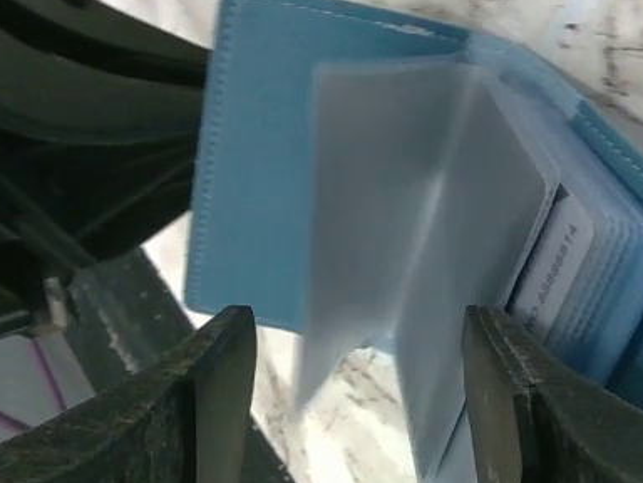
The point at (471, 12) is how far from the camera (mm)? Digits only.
177
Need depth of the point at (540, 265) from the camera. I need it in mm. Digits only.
131
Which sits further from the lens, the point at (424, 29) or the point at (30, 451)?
point at (424, 29)
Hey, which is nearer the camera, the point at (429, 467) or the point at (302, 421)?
point at (429, 467)
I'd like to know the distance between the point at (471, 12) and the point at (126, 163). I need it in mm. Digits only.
96
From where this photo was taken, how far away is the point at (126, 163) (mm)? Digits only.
192
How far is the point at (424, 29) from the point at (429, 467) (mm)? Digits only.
105
